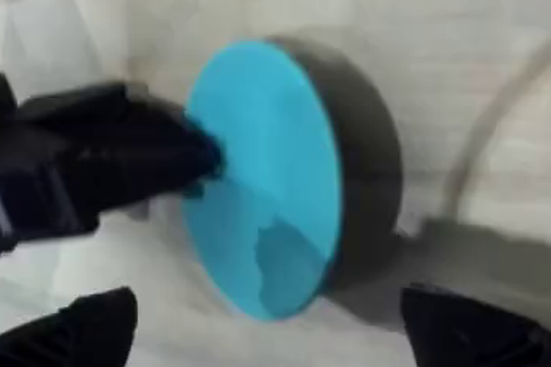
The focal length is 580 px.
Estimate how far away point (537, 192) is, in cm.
20.0
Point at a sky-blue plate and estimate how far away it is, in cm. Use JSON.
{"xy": [263, 219], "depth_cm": 24.7}
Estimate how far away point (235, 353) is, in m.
0.313
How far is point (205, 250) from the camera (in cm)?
28.4
